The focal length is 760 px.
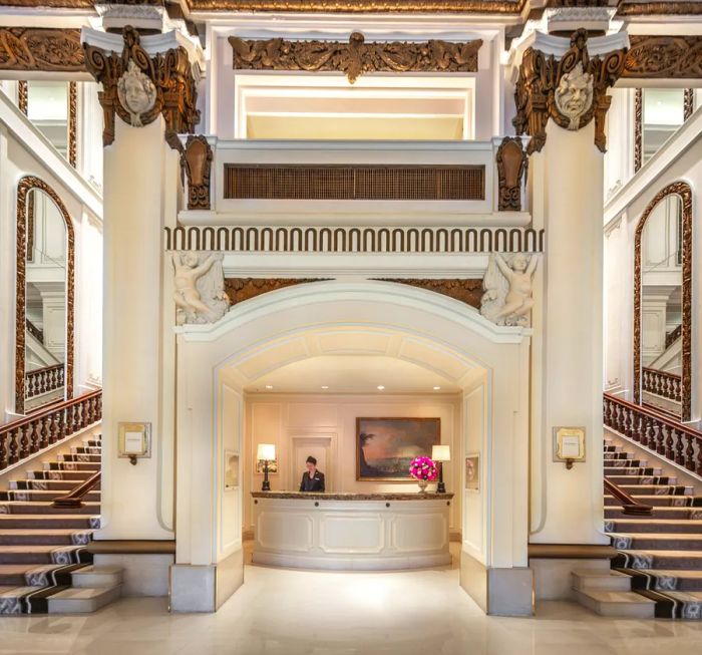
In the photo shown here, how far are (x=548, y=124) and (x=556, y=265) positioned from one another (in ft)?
4.76

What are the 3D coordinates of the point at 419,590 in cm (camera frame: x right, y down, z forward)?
(76, 293, 846)

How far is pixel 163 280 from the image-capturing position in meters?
7.63

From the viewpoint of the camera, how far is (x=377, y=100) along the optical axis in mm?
9195

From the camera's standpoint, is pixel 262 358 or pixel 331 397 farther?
pixel 331 397

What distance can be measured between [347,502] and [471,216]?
429 centimetres

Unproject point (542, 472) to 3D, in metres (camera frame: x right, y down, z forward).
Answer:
(1.88, 1.43, 7.49)

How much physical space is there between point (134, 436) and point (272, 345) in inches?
63.3

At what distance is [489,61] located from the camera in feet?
27.3

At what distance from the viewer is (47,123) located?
17.9 meters

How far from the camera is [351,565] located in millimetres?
9828

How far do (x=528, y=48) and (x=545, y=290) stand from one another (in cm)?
242

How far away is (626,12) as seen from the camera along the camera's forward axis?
798 cm

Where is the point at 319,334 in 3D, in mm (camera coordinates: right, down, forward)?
(-322, 72, 7742)

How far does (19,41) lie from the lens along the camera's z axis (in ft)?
26.8

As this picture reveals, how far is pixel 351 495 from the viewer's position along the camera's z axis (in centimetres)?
996

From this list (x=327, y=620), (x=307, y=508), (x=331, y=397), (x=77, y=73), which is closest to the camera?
(x=327, y=620)

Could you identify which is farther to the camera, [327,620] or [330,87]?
[330,87]

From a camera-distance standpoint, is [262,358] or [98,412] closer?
[262,358]

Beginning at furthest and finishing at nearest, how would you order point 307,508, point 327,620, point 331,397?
point 331,397
point 307,508
point 327,620

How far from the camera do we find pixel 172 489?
297 inches

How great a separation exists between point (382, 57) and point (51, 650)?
649 cm

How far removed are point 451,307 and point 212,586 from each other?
3.53m
